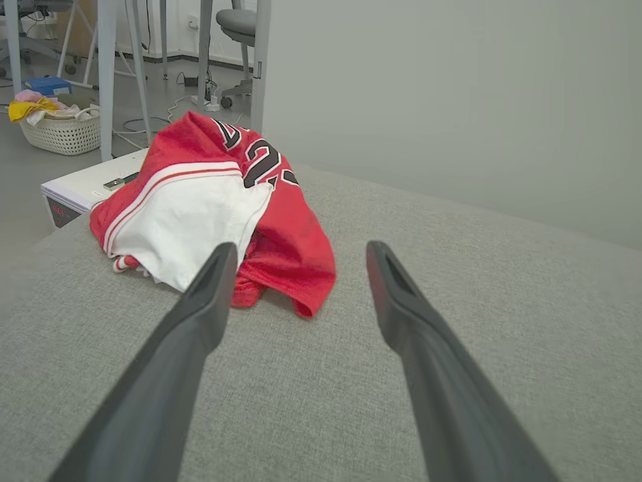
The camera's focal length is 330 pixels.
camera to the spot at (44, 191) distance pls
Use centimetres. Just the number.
67.2
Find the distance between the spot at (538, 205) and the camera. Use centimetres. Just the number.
69.5
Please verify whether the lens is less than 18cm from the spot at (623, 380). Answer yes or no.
No.
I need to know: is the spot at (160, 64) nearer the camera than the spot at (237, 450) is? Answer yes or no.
No.
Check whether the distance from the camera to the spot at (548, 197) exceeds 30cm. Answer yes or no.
Yes.
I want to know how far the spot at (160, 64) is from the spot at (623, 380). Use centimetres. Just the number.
311.1
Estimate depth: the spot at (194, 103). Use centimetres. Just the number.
186.7
